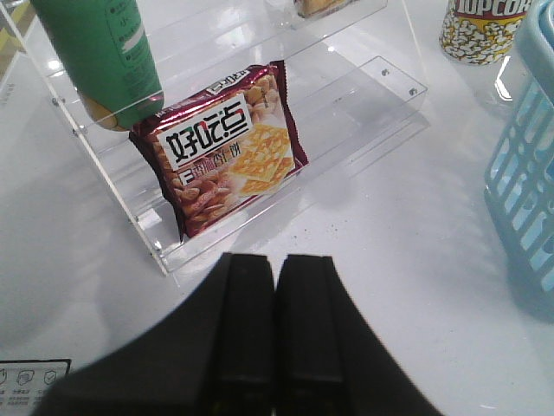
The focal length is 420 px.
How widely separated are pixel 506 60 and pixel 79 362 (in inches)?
23.25

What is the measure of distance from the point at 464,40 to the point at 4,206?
1.838 ft

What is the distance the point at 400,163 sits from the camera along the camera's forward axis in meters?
0.464

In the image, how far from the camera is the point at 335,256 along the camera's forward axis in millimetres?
401

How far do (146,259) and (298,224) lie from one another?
14.9 centimetres

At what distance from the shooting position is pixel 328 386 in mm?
70

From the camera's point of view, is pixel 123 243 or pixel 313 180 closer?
pixel 123 243

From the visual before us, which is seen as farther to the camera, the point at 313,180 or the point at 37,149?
the point at 37,149

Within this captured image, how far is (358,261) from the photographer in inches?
15.66

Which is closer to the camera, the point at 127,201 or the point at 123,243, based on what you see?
the point at 123,243

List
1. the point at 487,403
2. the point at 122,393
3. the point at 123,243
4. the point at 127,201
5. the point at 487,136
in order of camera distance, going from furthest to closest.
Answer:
the point at 487,136, the point at 127,201, the point at 123,243, the point at 487,403, the point at 122,393

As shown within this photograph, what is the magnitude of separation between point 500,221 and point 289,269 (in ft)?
1.190

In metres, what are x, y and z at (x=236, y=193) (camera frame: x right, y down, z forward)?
(-0.038, 0.005, 0.398)

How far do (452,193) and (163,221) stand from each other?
0.296 metres

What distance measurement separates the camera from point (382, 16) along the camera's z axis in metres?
0.625

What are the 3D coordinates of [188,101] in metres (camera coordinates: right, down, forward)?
(-0.073, -0.071, 0.349)

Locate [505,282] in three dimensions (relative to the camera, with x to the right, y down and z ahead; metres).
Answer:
(0.204, 0.084, 0.382)

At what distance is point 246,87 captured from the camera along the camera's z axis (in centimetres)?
35.5

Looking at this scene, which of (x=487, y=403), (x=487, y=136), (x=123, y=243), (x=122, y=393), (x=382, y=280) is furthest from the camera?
(x=487, y=136)

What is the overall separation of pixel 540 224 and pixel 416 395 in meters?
0.329

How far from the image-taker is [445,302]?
1.225 ft

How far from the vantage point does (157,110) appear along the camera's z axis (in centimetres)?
35.5

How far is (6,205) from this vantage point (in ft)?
1.456
